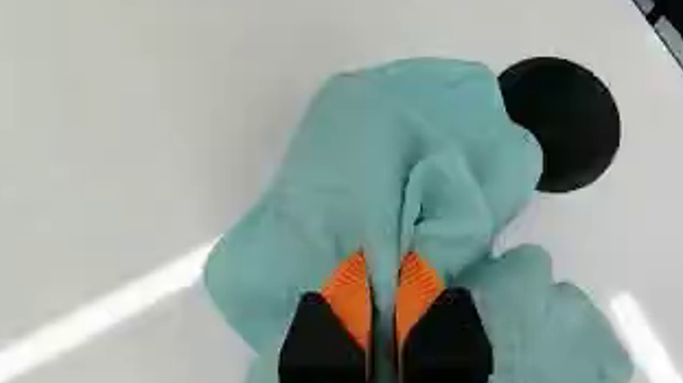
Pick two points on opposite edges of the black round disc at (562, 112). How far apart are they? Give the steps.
Physical span: about 8.8 cm
Opposite edges: (540, 58), (592, 183)
Apparent span = sqrt((592 - 540)^2 + (183 - 58)^2) = 135 px
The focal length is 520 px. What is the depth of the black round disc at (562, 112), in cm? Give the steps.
Depth = focal length * physical span / apparent span = 520 * 8.8 / 135 = 33.9 cm
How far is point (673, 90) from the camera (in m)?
0.342
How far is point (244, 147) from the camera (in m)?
0.329
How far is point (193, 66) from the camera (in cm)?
34.0
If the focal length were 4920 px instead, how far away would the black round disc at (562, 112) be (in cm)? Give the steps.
Depth = focal length * physical span / apparent span = 4920 * 8.8 / 135 = 320.7 cm
